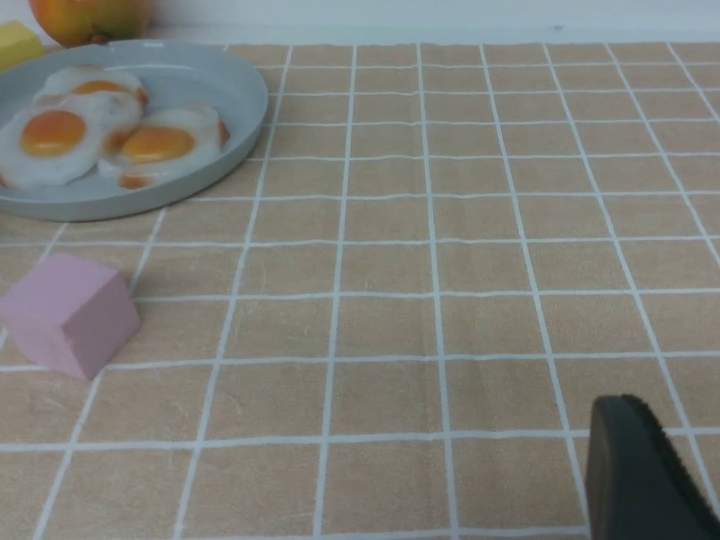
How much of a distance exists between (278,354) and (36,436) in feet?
0.318

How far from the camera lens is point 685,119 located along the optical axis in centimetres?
42.6

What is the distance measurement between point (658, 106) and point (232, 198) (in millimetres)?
281

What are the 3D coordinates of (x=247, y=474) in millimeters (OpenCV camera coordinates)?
(-41, 76, 257)

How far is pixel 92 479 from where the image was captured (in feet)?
0.855

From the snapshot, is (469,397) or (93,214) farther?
(93,214)

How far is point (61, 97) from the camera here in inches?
17.79

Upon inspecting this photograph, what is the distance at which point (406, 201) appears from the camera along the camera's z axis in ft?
1.243

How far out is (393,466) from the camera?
0.834 feet

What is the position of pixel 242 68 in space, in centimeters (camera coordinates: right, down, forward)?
(-7.7, -13.4, 46.5)

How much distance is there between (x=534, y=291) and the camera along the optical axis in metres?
0.319

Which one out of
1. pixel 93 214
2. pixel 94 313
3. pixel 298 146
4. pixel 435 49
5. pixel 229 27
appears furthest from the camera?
pixel 229 27

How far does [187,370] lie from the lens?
29.7 centimetres

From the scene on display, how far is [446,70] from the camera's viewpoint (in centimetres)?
49.2

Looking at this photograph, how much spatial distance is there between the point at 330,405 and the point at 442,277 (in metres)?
0.090

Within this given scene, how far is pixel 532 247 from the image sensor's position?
34.4 centimetres

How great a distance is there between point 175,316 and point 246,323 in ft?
0.111

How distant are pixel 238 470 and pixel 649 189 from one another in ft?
0.875

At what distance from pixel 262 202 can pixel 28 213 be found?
119mm

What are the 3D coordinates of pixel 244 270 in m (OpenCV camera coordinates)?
(-0.056, 0.000, 0.343)

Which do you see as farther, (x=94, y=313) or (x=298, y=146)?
(x=298, y=146)

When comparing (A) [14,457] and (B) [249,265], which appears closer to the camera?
(A) [14,457]

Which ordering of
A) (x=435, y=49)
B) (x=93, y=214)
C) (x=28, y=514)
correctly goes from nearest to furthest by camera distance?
1. (x=28, y=514)
2. (x=93, y=214)
3. (x=435, y=49)
